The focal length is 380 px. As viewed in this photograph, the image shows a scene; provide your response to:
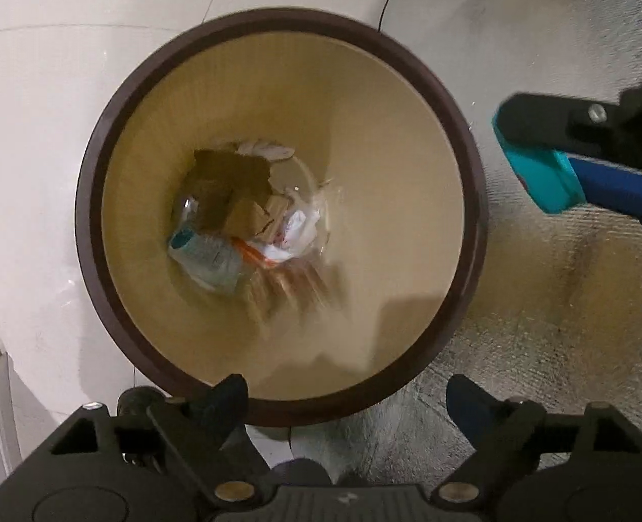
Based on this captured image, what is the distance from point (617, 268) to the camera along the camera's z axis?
187mm

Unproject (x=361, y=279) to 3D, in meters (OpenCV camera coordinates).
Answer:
(0.037, 0.016, 0.345)

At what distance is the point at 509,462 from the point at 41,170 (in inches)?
31.30

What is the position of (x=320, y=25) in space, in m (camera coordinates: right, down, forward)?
(-0.003, -0.141, 0.195)

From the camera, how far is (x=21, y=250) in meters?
0.568

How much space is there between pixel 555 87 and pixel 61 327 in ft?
2.743

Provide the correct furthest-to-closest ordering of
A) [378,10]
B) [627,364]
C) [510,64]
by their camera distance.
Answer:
[378,10]
[510,64]
[627,364]

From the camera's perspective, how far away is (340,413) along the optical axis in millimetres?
217

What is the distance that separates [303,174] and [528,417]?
1.303 ft

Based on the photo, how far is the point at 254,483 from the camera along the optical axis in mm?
61

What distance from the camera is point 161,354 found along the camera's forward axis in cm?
19.2

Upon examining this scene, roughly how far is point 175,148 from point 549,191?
272 millimetres

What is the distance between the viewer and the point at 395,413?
393 millimetres

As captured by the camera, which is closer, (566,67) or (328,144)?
(566,67)

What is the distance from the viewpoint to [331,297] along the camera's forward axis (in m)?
0.371

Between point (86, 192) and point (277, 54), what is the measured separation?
0.144 m

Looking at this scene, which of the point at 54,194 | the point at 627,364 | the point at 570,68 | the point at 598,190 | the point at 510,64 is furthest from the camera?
the point at 54,194

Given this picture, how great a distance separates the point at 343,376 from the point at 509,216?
7.68 inches

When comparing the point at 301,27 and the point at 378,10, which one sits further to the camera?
the point at 378,10

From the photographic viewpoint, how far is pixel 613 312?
0.184m

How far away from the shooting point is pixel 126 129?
0.598ft

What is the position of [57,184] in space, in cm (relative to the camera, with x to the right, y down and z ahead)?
(-49.8, -15.5, 58.0)

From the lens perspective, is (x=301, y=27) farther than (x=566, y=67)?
No
